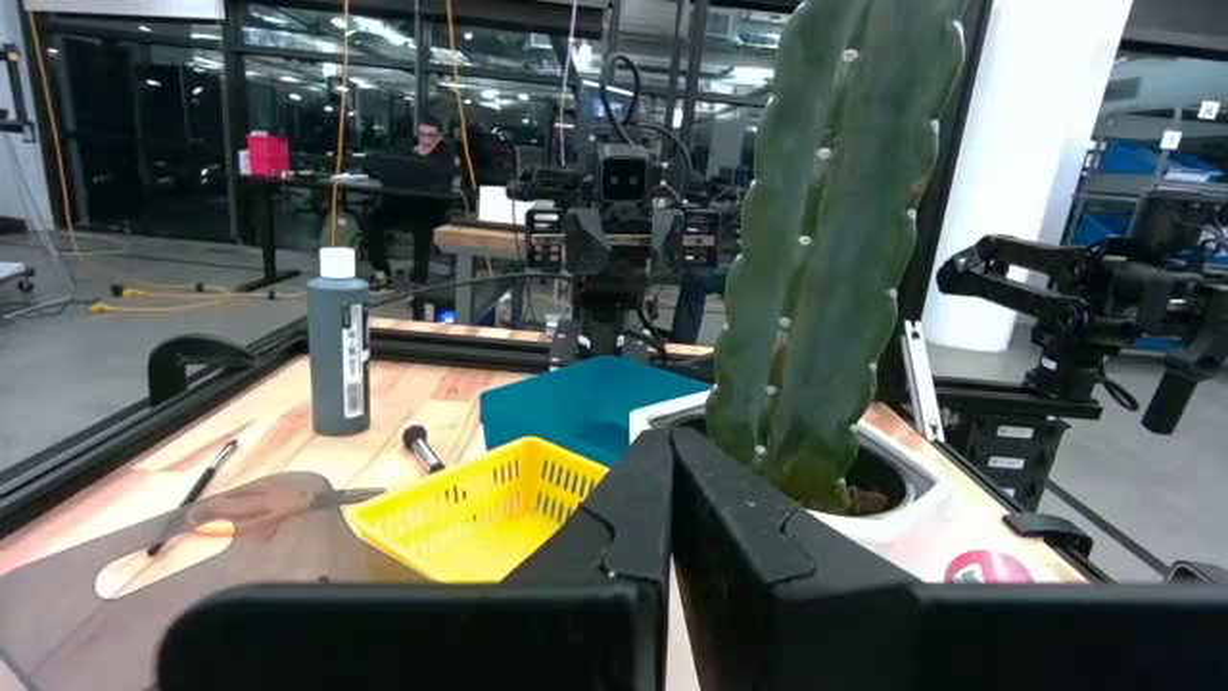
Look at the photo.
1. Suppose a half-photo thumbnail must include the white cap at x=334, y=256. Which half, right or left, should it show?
left
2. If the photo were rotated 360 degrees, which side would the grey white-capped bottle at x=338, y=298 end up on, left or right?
left
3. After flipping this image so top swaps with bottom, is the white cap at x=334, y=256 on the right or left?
left
